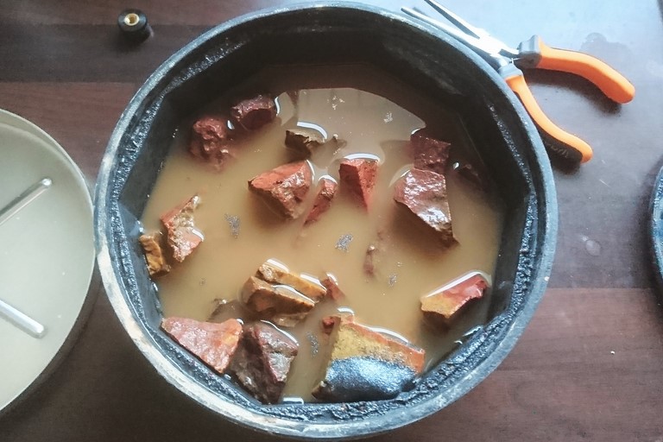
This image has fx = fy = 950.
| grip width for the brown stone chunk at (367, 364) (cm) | 5.0 |
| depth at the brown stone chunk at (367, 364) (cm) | 49.4 |
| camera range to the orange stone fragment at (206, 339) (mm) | 497 |
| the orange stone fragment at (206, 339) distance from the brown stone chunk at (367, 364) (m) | 0.084 |
